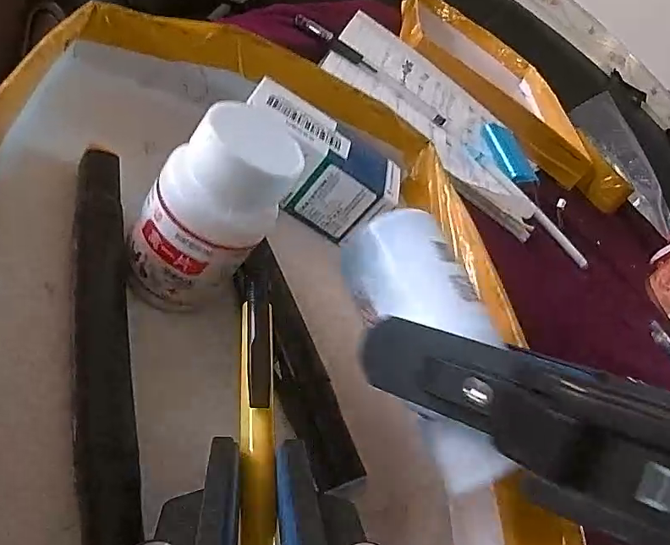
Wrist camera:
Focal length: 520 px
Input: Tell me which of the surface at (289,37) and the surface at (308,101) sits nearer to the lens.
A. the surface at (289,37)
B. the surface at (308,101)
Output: B
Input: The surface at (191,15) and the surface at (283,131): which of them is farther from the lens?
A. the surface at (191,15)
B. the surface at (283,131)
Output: A
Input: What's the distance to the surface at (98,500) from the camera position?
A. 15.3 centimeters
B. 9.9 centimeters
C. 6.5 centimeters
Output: B
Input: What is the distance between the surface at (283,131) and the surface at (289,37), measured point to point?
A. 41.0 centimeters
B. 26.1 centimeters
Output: B
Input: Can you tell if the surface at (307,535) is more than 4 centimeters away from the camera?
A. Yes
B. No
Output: A
